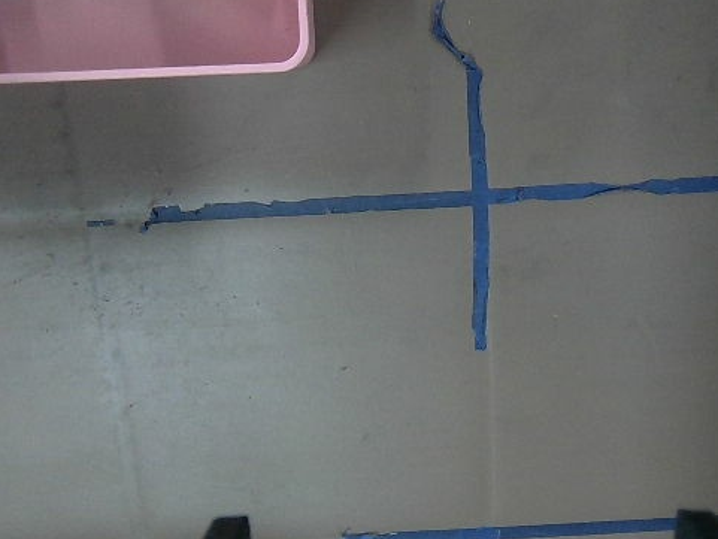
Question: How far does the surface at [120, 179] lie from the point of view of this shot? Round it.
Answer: 44 cm

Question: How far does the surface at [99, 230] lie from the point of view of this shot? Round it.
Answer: 45 cm

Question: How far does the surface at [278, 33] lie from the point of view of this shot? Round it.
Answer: 42 cm

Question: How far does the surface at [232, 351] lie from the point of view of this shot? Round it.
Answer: 46 cm

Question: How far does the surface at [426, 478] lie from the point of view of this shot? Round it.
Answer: 48 cm

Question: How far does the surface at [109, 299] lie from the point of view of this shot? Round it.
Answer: 46 cm

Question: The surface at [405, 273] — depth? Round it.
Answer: 45 cm

